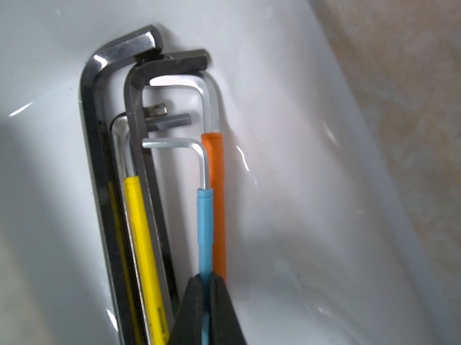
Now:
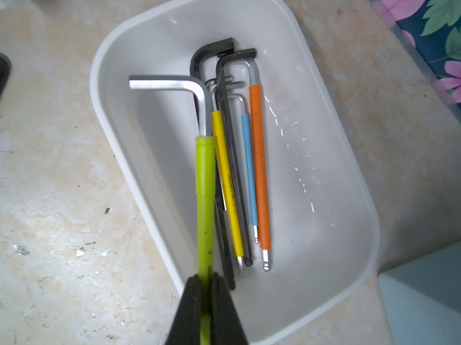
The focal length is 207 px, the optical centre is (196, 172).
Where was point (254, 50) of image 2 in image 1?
[204, 52]
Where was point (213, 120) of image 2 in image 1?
[128, 195]
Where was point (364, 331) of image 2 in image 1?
out of view
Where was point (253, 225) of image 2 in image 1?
out of view
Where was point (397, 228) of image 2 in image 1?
out of view
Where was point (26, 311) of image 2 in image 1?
out of view
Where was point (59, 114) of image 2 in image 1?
out of view
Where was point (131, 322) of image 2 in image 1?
out of view
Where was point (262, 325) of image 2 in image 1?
out of view
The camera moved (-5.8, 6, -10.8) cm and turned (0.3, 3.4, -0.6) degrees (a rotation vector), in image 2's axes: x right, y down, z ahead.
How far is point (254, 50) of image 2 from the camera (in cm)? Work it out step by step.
In image 1: (204, 52)
Lens distortion: small, but non-square pixels can throw off triangulation
Depth ≈ 20.3 cm
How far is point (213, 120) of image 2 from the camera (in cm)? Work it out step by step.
In image 1: (128, 195)
Lens distortion: small
With the camera's turn undone = (128, 195) rotated by (-0.3, -3.4, 0.6) degrees = (114, 196)
Shift in x = 114 - 213 = -99 px
Pixels from centre = 114 - 196 = -82 px
Depth = (focal length · move right - pixels from centre · move ahead) / shift = (207 · (-5.8) - (-82) · (-10.8)) / (-99) = (-1200.6 - 885.6) / (-99) = -2086.2 / (-99) = 21.1 cm
